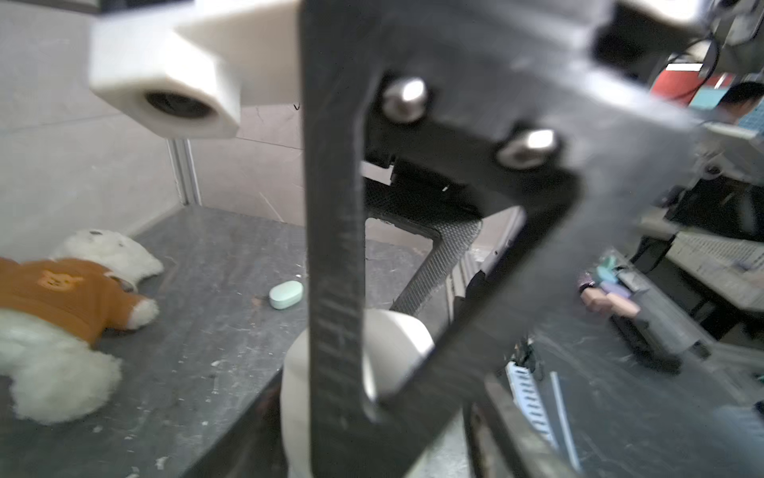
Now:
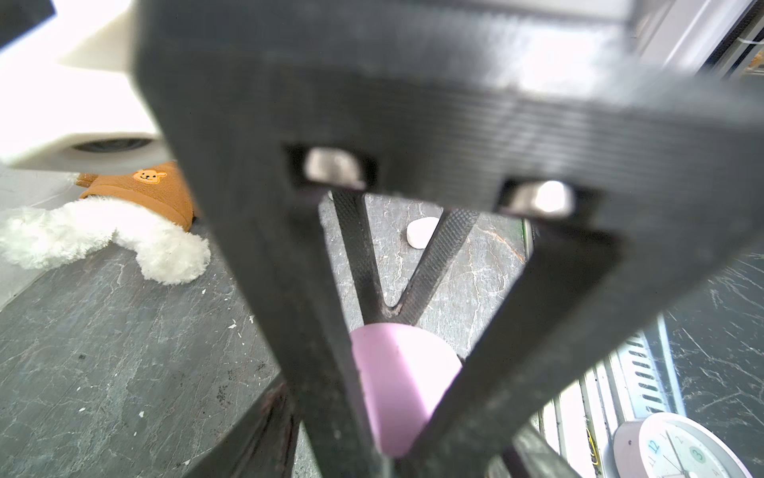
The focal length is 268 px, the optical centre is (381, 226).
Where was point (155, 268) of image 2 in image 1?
[40, 402]
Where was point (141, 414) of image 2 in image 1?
out of view
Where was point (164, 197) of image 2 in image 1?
[72, 306]
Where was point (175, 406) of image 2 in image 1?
out of view
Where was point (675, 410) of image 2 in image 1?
out of view
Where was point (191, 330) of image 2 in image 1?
out of view
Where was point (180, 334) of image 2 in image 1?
out of view
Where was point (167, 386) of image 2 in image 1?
out of view
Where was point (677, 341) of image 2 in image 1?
[578, 442]
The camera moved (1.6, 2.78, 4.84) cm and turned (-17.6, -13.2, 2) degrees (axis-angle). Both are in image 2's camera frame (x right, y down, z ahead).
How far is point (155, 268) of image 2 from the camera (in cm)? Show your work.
Same point in image 1: (40, 402)
Lens distortion: small, but non-square pixels can throw off triangulation
Depth by eye ≈ 33.6 cm
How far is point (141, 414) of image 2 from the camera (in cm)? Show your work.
Same point in image 1: out of view, so can't triangulate
Depth by eye ≈ 29.0 cm
